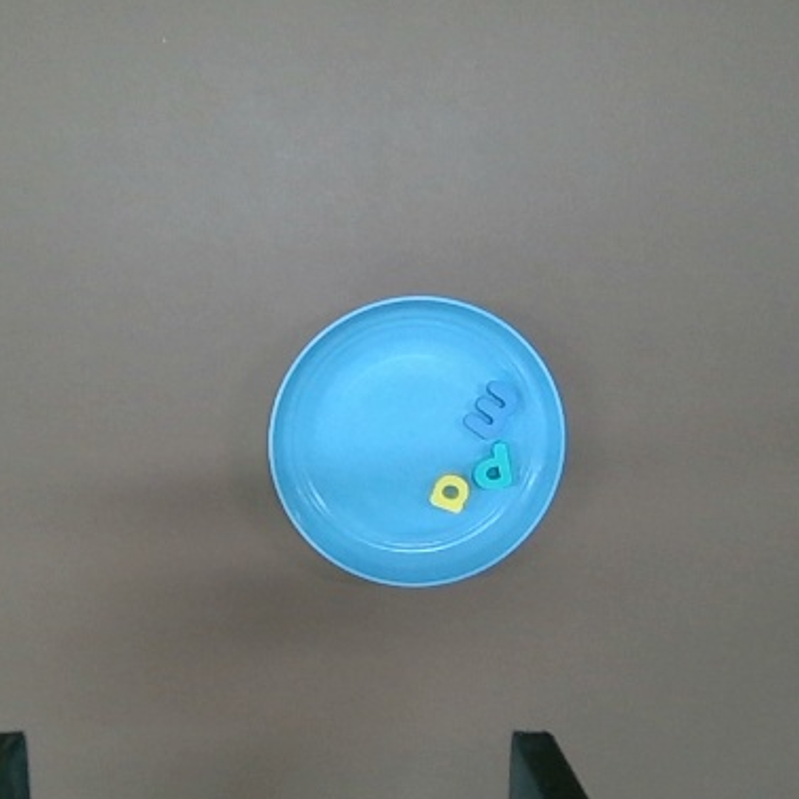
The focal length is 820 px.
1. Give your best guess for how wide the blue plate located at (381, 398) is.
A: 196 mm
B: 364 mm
A: 196 mm
